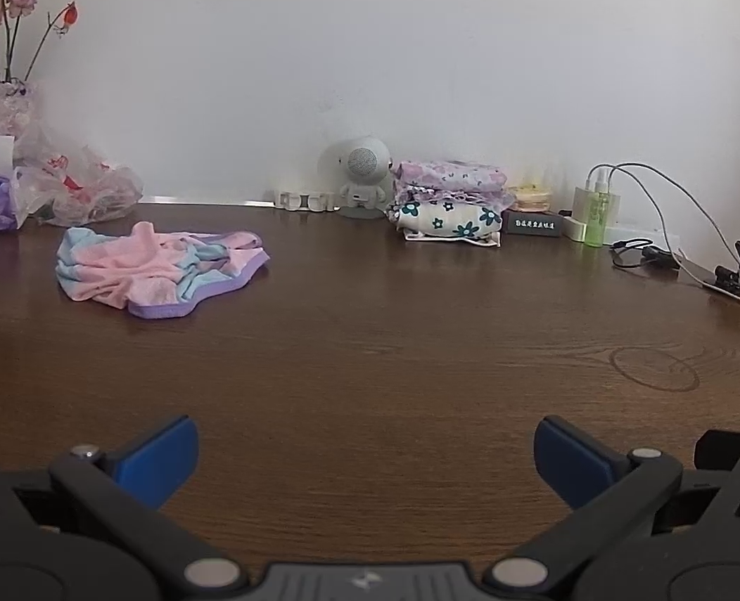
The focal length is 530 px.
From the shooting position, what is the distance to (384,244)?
677mm

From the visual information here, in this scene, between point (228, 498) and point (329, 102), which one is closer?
point (228, 498)

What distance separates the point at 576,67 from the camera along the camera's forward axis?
82.7 centimetres

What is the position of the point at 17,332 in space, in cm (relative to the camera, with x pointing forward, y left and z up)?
(33.9, 27.3, -2.6)

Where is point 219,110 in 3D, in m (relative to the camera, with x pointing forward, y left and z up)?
(0.849, 0.265, 0.335)

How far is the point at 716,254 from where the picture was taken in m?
0.94

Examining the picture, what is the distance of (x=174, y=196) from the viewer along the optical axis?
2.945 feet

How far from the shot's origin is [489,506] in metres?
0.22

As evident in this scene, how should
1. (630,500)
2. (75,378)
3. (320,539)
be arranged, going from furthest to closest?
1. (75,378)
2. (320,539)
3. (630,500)

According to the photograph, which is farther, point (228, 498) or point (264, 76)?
point (264, 76)

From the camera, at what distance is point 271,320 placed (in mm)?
410

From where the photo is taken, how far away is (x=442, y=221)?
69.7 centimetres

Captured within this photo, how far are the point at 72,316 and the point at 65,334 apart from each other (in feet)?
0.12

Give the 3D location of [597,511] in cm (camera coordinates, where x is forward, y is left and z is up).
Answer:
(7.4, -3.7, -3.4)

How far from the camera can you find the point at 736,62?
0.80 m

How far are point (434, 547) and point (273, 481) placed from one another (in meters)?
0.08

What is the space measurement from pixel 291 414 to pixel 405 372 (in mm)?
90

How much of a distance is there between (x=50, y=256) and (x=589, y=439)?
600 millimetres

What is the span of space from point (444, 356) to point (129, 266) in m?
0.28

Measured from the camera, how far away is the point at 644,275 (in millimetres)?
643

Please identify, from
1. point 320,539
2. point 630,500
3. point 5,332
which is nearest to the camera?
point 630,500

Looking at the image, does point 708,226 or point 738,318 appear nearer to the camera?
point 738,318

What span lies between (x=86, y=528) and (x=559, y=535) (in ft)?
0.26
